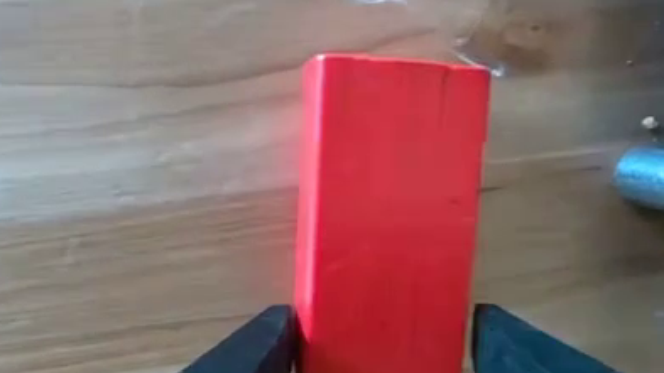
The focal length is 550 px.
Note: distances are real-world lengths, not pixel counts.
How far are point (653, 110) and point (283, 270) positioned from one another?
89 millimetres

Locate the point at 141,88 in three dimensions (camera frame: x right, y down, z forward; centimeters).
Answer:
(-3.5, -1.8, 10.1)

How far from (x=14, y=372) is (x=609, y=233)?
12.8 cm

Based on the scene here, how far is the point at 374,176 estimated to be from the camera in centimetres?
9.3

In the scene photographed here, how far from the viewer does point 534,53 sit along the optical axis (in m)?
0.116

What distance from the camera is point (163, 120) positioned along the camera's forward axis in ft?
0.337

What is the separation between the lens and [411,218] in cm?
9.4

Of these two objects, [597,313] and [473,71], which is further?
[597,313]

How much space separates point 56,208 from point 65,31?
31 mm

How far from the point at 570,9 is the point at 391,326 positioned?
0.248 feet

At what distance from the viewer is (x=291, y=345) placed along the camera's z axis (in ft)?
0.319

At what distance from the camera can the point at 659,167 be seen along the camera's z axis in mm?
109

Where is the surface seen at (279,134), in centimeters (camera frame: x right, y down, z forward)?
(-1.0, -1.0, 10.7)

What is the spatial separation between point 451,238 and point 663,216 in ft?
0.201

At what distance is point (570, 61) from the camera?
0.117 m

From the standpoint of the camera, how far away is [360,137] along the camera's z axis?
9.2 centimetres

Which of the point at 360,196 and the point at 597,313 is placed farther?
the point at 597,313

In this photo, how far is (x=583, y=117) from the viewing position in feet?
0.391

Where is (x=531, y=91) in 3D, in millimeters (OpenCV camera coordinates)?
(42, -20, 116)

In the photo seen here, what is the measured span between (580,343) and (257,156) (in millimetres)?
86

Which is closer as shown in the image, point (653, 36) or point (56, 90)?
point (56, 90)
